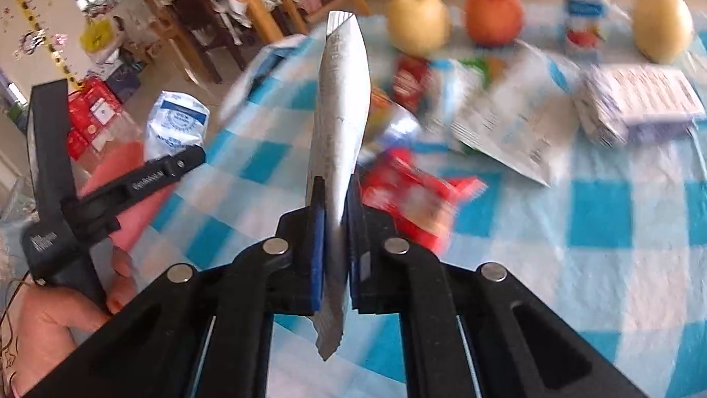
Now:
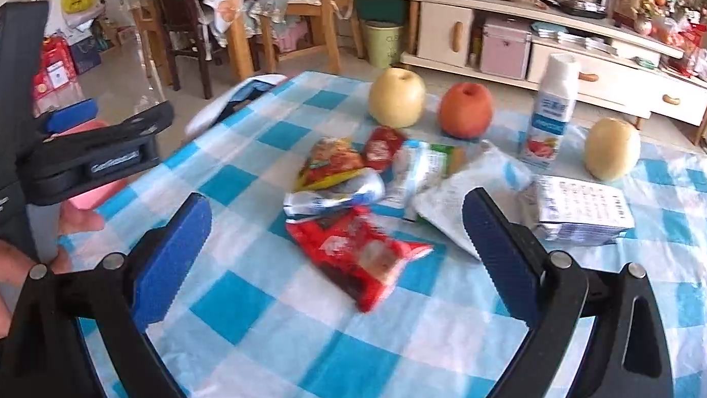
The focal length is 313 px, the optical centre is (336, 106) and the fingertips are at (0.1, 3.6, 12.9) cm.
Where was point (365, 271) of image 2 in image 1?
[411, 223]
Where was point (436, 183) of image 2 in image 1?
[474, 104]
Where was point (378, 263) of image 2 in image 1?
[424, 211]
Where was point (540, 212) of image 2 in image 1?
[600, 112]
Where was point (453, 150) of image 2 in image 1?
[487, 61]
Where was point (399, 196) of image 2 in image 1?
[438, 127]
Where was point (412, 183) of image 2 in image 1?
[450, 109]
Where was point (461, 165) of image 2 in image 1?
[499, 76]
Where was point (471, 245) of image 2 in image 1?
[528, 167]
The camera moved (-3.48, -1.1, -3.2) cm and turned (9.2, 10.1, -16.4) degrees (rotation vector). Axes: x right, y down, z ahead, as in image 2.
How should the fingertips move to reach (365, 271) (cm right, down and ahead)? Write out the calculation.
Same point in image 1: (411, 223)
Lens distortion: large, but it mostly cancels out here
Without the rotation = (411, 223) rotated by (-9.2, -10.1, 16.4) degrees = (313, 291)
Shift in x = 313 − 365 = -52 px
Pixels from centre = 313 − 336 = -23 px
Depth = (focal length × move right − pixels from centre × move ahead) ÷ shift = (313 × (-3.48) − (-23) × (-3.2)) ÷ (-52) = (-1089.24 − 73.6) ÷ (-52) = -1162.84 ÷ (-52) = 22.4 cm
Right of the camera ≈ 2.3 cm
Down from the camera ≈ 13.3 cm
Offset = (right, down, depth) − fingertips = (2.3, 13.3, 22.4) − (0.1, 3.6, 12.9) = (2.2, 9.7, 9.5) cm
Between the fingers? no
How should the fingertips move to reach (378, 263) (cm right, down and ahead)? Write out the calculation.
Same point in image 1: (424, 211)
Lens distortion: large, but it mostly cancels out here
Without the rotation = (424, 211) rotated by (-9.2, -10.1, 16.4) degrees = (330, 281)
Shift in x = 330 − 378 = -48 px
Pixels from centre = 330 − 336 = -6 px
Depth = (focal length × move right − pixels from centre × move ahead) ÷ shift = (313 × (-3.48) − (-6) × (-3.2)) ÷ (-48) = (-1089.24 − 19.2) ÷ (-48) = -1108.44 ÷ (-48) = 23.1 cm
Right of the camera ≈ 3.4 cm
Down from the camera ≈ 12.8 cm
Offset = (right, down, depth) − fingertips = (3.4, 12.8, 23.1) − (0.1, 3.6, 12.9) = (3.3, 9.2, 10.2) cm
Between the fingers? no
